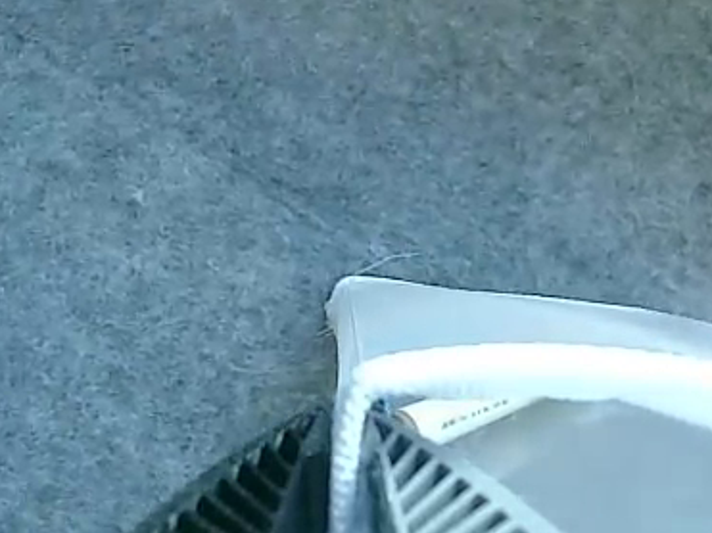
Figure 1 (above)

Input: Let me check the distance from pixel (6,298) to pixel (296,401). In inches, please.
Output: 4.2
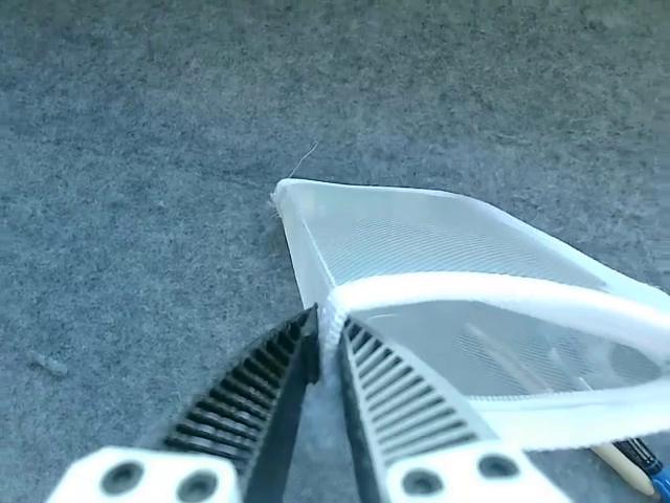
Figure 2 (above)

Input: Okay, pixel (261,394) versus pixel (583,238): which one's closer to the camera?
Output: pixel (261,394)
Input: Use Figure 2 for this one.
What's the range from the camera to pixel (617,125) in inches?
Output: 13.5
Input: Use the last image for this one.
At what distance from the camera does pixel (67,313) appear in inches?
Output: 12.4
